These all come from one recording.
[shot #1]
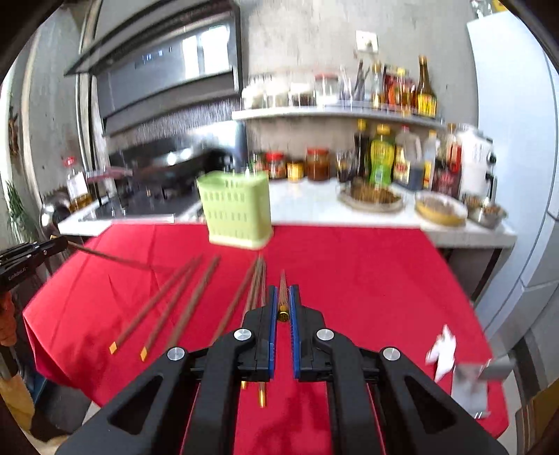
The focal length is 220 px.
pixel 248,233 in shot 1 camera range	16.9 inches
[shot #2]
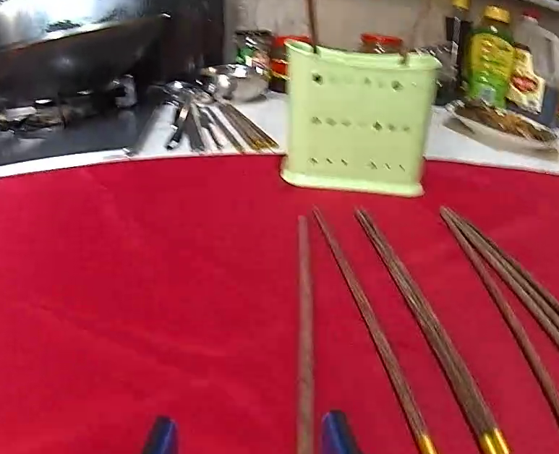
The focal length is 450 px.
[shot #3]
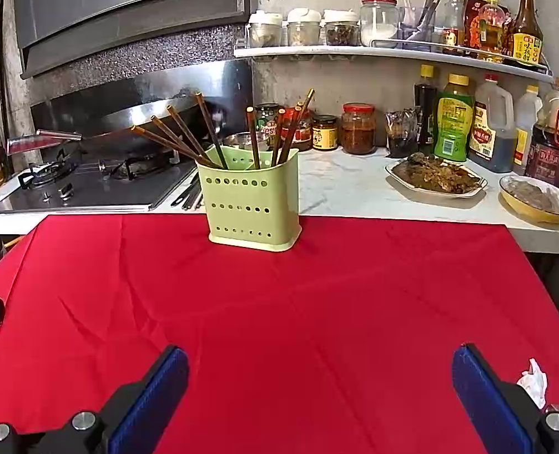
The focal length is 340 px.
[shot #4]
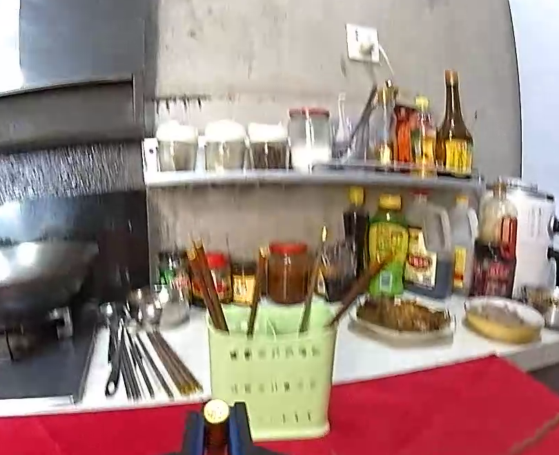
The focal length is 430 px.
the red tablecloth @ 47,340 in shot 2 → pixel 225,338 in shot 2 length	4.3 inches
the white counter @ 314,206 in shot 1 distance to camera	23.9 inches
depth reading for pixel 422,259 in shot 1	14.3 inches
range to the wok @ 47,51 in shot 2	19.3 inches
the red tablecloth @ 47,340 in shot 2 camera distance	9.2 inches
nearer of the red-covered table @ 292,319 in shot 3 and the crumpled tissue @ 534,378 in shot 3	the crumpled tissue
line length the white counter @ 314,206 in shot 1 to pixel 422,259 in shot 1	13.2 inches
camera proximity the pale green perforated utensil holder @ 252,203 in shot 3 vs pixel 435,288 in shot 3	pixel 435,288 in shot 3
